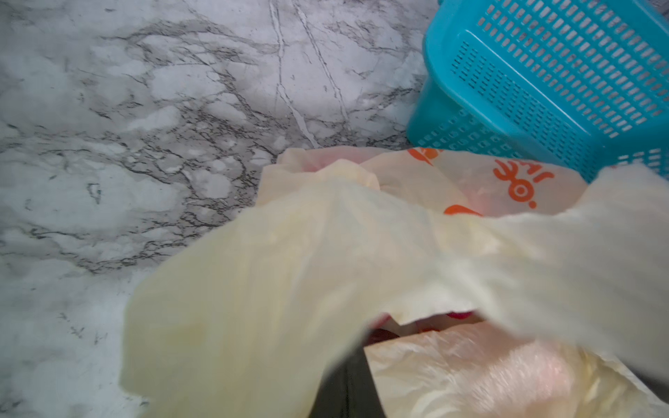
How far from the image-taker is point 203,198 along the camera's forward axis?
0.19 m

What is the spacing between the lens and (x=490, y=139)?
182 mm

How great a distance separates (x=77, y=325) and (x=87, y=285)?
0.95 inches

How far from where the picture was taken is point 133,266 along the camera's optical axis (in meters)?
0.17

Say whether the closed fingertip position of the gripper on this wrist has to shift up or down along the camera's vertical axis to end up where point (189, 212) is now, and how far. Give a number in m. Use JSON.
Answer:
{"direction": "up", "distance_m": 0.051}

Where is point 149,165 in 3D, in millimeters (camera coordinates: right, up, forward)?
(-154, 35, 187)

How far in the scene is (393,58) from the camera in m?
0.27

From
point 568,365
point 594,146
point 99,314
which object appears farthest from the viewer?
point 594,146

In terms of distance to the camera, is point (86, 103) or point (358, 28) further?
point (358, 28)

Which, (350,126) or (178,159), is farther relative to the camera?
(350,126)

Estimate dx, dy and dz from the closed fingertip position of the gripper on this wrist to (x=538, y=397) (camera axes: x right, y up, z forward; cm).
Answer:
(11.7, -5.3, 4.4)

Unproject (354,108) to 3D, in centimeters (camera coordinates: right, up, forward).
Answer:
(1.4, 10.3, 24.6)

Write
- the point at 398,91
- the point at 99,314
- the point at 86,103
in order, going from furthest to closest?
1. the point at 398,91
2. the point at 86,103
3. the point at 99,314

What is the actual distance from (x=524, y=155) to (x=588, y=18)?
0.24 m

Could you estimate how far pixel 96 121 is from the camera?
0.18 meters

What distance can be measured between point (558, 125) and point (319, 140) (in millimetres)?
335

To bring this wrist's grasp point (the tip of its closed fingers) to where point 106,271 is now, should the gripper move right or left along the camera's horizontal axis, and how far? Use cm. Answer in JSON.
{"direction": "left", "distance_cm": 16.9}

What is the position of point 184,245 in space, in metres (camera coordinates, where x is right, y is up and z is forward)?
(-0.123, -0.024, 0.182)

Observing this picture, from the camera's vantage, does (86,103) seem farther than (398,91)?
No

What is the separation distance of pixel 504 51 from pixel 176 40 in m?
0.38

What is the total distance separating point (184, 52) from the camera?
0.690ft

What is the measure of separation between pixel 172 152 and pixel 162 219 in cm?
5.3

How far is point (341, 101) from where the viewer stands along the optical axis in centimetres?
24.3

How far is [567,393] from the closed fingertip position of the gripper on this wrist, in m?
0.15

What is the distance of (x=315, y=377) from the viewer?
91 millimetres

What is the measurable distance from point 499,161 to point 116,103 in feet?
0.99

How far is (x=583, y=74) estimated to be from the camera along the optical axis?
29.6 cm
